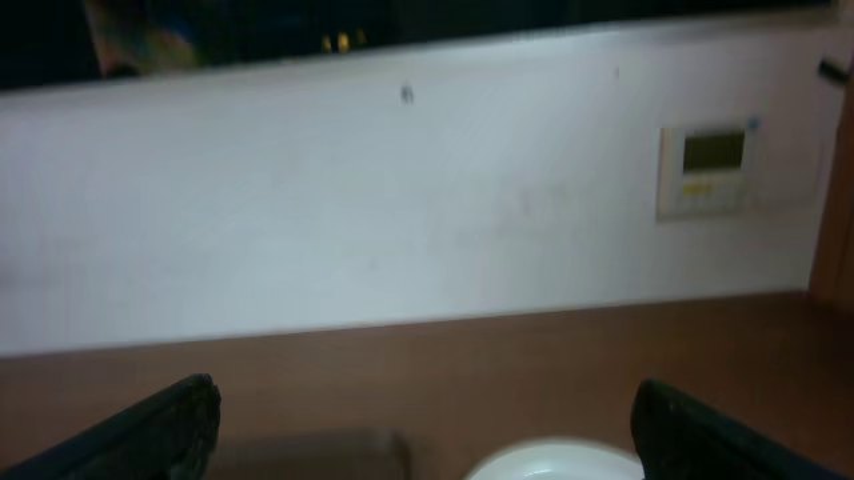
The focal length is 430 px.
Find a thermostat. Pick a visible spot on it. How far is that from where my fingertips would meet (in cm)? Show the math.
Where the fingertips would meet: pixel (422, 397), depth: about 9.5 cm
Thermostat: pixel (714, 166), depth: about 60.7 cm
Forward = object depth - fingertip depth = 60.7 - 9.5 = 51.2 cm
Right of the fingertips: about 41.2 cm
Down from the fingertips: about -13.7 cm
Distance = sqrt(forward^2 + right^2 + down^2) = sqrt(51.2^2 + 41.2^2 + (-13.7)^2) = 67.1 cm
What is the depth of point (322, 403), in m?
0.51
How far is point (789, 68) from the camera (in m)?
0.57
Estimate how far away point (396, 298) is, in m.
0.68
